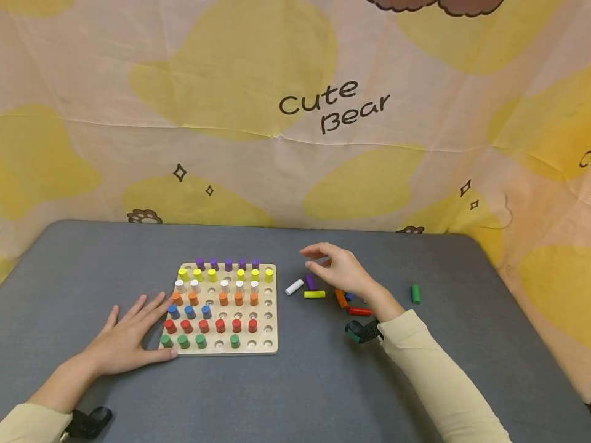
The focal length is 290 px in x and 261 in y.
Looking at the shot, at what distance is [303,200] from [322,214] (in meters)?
0.064

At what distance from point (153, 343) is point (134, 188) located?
0.332 metres

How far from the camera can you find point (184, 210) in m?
0.643

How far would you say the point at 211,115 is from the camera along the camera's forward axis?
480 millimetres

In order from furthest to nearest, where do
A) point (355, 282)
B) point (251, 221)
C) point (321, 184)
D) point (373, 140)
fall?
point (251, 221) > point (321, 184) > point (373, 140) > point (355, 282)

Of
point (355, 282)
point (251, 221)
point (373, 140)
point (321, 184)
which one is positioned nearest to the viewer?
point (355, 282)

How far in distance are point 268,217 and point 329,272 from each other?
9.28 inches

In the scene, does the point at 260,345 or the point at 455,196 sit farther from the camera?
the point at 455,196

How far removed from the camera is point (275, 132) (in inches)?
19.69

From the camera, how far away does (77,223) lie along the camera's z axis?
0.655 meters

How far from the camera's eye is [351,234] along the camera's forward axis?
0.721 m

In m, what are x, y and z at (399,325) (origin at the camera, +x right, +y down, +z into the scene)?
(0.147, 0.163, 0.413)

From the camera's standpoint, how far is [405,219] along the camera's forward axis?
697 mm

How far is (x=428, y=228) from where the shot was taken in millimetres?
742

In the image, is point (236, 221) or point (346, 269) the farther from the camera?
point (236, 221)

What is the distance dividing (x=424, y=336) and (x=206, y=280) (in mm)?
384

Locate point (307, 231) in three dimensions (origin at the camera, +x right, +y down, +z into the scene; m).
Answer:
(0.029, 0.029, 0.715)

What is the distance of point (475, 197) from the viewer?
697 mm

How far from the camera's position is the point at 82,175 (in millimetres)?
551

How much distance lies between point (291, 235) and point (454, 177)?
38.5 cm

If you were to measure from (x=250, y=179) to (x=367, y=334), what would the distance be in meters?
0.373

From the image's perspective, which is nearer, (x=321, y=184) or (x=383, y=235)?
(x=321, y=184)

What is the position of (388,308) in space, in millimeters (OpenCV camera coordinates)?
(137, 142, 430)
